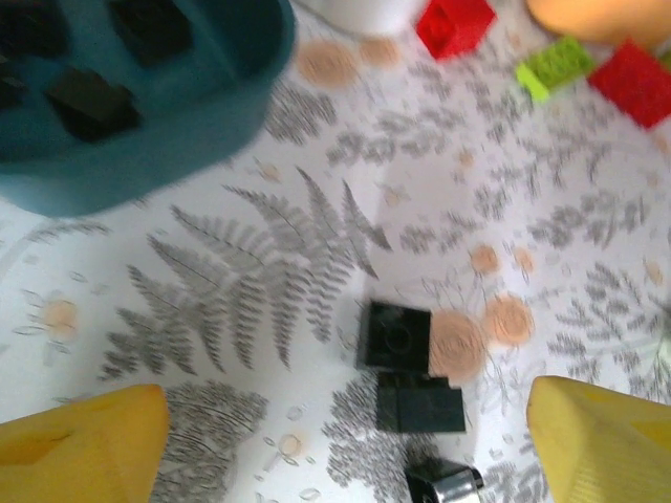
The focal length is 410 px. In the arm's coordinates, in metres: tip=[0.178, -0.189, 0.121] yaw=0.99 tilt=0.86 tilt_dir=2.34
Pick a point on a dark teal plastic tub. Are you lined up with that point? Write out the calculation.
Dark teal plastic tub: pixel (201, 128)
Spot straight below the gripper: (290, 410)
Gap right in the picture ≈ -0.048 m
Gap up in the picture ≈ 0.111 m
Picture right, in the arm's axes = (cos(yaw), sin(yaw)) = (cos(0.99), sin(0.99)) = (0.549, 0.836)
Picture up, in the arm's axes = (-sin(yaw), cos(yaw)) = (-0.836, 0.549)
Move = gap right × picture right + gap up × picture up = -0.048 × (0.549, 0.836) + 0.111 × (-0.836, 0.549) = (-0.119, 0.021) m
New position = tip + move = (0.178, -0.189) + (-0.119, 0.021) = (0.059, -0.168) m
Length of the move = √((-0.119)² + 0.021²) = 0.121 m
Lined up (within 0.02 m)? 0.121 ≥ 0.02, so no
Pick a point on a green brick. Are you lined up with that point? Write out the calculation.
Green brick: pixel (564, 62)
Spot straight below the gripper: (290, 410)
Gap right in the picture ≈ 0.195 m
Gap up in the picture ≈ 0.242 m
Picture right, in the arm's axes = (cos(yaw), sin(yaw)) = (cos(0.99), sin(0.99)) = (0.549, 0.836)
Picture up, in the arm's axes = (-sin(yaw), cos(yaw)) = (-0.836, 0.549)
Move = gap right × picture right + gap up × picture up = 0.195 × (0.549, 0.836) + 0.242 × (-0.836, 0.549) = (-0.095, 0.296) m
New position = tip + move = (0.178, -0.189) + (-0.095, 0.296) = (0.083, 0.107) m
Length of the move = √((-0.095)² + 0.296²) = 0.311 m
Lined up (within 0.02 m)? 0.311 ≥ 0.02, so no
